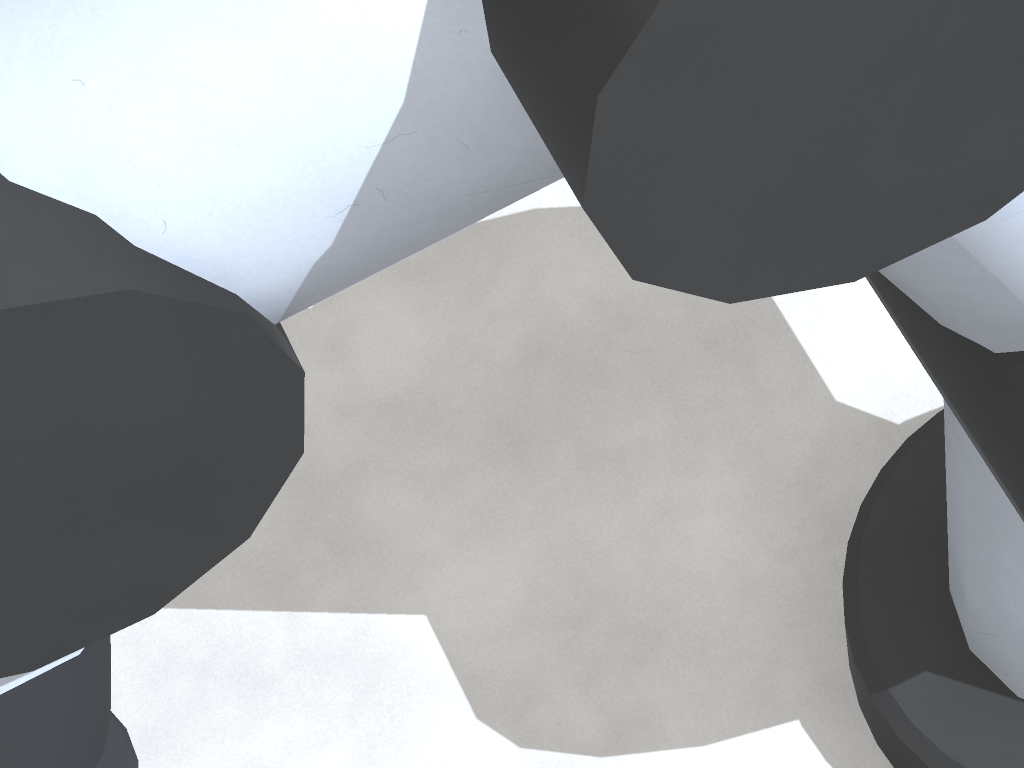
- Give the depth of the spot at (926, 706) relative to the camera. [centimetres] Say it as you would aloud.
- sixty-eight centimetres
- Let me know the depth of the spot at (764, 401). [centimetres] Say it as you would aloud.
- seventy-seven centimetres
- depth from camera for the spot at (805, 300)
[centimetres] Say it as you would aloud.
- seventy-eight centimetres
- Tell me: the spot at (1019, 50) or the spot at (893, 699), which is nearer the camera?
- the spot at (1019, 50)
- Given 100 centimetres, is the spot at (113, 697) nearer the camera than that? Return a boolean.
- true
- Give the depth of the spot at (932, 689) relative to the camera. [centimetres] Say it as you would aloud.
- sixty-eight centimetres
- Say how far the spot at (926, 706) is from the spot at (805, 300). [centimetres] Say it as you would aloud.
- fifteen centimetres
